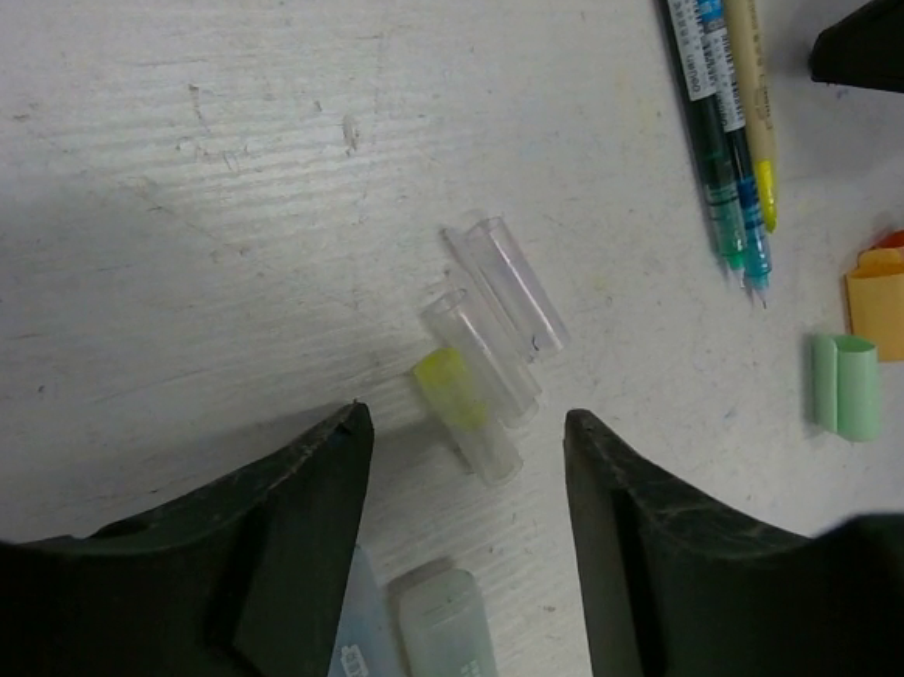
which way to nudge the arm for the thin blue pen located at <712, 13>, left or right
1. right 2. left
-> 1.
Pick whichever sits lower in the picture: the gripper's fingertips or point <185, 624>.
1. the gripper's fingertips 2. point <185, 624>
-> 2.
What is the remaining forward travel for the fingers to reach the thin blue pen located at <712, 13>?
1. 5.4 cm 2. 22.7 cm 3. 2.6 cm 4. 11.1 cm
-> 4.
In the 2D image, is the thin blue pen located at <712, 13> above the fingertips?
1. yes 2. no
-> 1.
